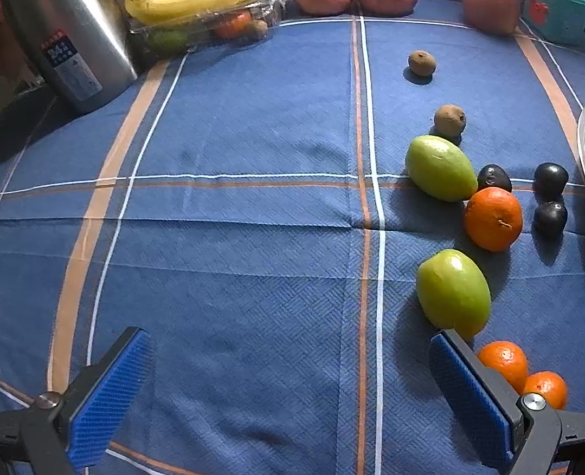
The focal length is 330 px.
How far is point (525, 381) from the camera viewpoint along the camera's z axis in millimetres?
137

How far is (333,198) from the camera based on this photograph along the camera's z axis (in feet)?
0.738

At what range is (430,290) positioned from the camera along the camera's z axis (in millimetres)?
162

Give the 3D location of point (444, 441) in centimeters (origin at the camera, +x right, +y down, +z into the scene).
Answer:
(8.6, 11.5, 14.8)

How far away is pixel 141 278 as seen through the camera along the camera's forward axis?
8.69 inches

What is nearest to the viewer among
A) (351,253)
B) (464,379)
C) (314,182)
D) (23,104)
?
(464,379)

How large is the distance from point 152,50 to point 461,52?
13.95 inches

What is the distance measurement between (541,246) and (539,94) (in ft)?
0.571

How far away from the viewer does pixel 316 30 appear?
31.9 cm

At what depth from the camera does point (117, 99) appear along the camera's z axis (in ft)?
1.072

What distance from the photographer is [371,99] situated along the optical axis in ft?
0.858

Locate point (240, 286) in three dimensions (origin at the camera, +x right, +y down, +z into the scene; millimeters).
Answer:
(-33, 31, 208)

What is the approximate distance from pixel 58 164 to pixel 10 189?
0.308 ft

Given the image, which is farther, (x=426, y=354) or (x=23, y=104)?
(x=23, y=104)

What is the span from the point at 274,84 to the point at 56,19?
0.250 meters

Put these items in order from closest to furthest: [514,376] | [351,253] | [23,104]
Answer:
[514,376]
[351,253]
[23,104]

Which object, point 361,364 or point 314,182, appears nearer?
point 361,364

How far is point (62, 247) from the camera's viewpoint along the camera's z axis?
246 mm

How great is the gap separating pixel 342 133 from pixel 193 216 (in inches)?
5.15

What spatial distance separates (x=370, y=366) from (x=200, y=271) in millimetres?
124

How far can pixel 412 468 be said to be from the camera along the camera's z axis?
5.67 inches

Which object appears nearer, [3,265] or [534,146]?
[534,146]

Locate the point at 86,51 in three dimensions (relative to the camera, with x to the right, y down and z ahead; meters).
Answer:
(-0.223, -0.201, 0.267)
